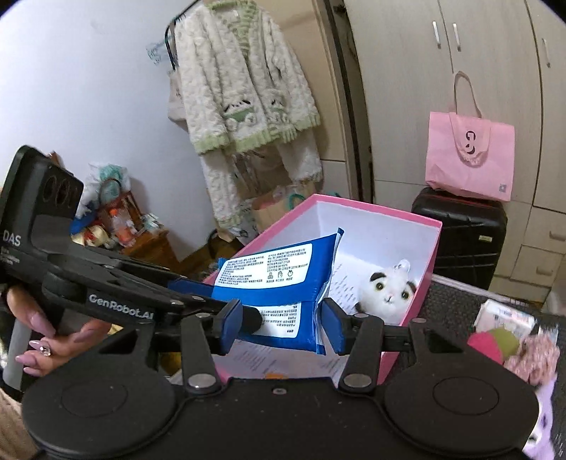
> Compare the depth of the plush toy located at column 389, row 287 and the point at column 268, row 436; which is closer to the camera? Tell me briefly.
the point at column 268, row 436
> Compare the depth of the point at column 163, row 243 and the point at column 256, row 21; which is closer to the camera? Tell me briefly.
the point at column 256, row 21
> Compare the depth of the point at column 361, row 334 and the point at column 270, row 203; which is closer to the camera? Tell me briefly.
the point at column 361, row 334
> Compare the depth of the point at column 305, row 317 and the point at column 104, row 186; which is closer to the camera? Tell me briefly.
the point at column 305, row 317
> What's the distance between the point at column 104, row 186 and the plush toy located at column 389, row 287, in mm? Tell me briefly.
That's roughly 1265 millimetres.
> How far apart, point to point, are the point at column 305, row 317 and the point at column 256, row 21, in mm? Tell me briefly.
About 1150 millimetres apart.
